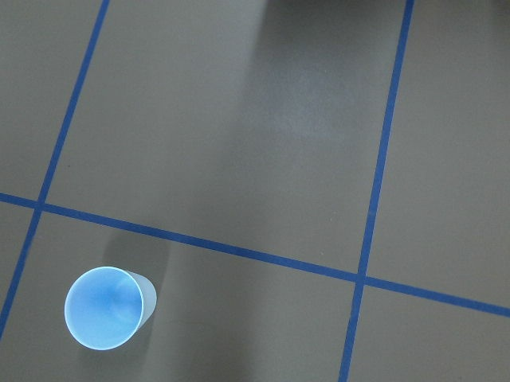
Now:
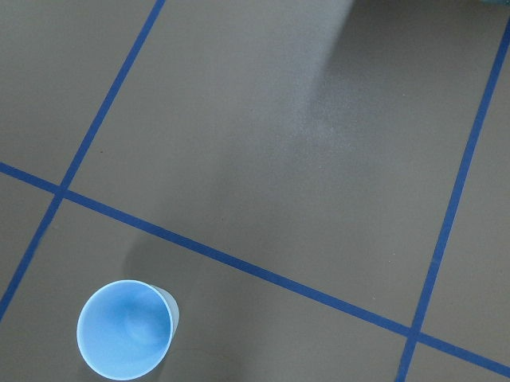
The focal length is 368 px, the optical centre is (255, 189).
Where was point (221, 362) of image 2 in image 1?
[199, 328]
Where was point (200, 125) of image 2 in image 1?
[150, 128]
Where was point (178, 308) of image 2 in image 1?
[155, 288]
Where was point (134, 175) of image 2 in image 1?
[100, 181]
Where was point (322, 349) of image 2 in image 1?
[283, 303]
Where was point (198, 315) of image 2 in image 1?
[174, 292]
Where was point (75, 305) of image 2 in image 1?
[67, 300]
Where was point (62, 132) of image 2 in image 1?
[31, 154]
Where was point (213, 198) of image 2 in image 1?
[172, 190]
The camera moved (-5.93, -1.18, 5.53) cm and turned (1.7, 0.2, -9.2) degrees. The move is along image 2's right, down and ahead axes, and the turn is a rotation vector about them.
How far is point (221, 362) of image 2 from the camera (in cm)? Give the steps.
Match in image 1: (199, 328)
Lens distortion: small
Without the rotation = (199, 328) rotated by (-1.7, -0.2, 9.2) degrees = (174, 330)
Parallax in x = 174 − 221 = -47 px
Pixels from centre = 174 − 255 = -81 px
Depth = (focal length × move right − pixels from centre × move ahead) / parallax = (368 × (-5.93) − (-81) × 5.53) / (-47) = (-2182.24 − (-447.93)) / (-47) = -1734.31 / (-47) = 36.9 cm
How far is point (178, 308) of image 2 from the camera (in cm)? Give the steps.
Match in image 1: (155, 288)
Lens distortion: small
Without the rotation = (155, 288) rotated by (-1.7, -0.2, 9.2) degrees = (137, 282)
Parallax in x = 137 − 178 = -41 px
Pixels from centre = 137 − 255 = -118 px
Depth = (focal length × move right − pixels from centre × move ahead) / parallax = (368 × (-5.93) − (-118) × 5.53) / (-41) = (-2182.24 − (-652.54)) / (-41) = -1529.7 / (-41) = 37.3 cm
